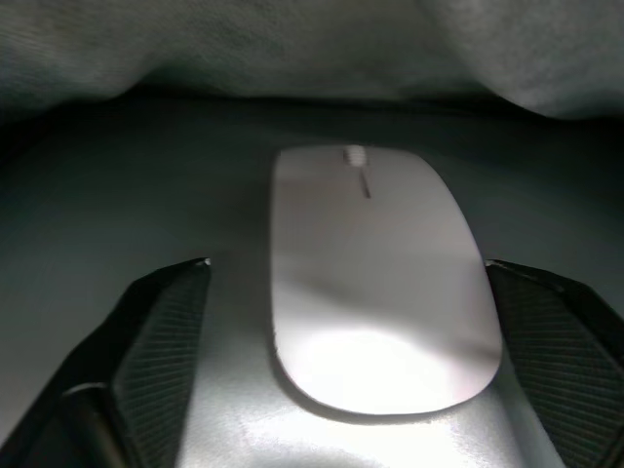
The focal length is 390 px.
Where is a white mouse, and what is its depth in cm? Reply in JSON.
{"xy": [386, 329], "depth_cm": 8.6}
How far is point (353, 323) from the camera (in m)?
0.086
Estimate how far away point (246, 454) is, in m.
0.080
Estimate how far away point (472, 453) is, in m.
0.085
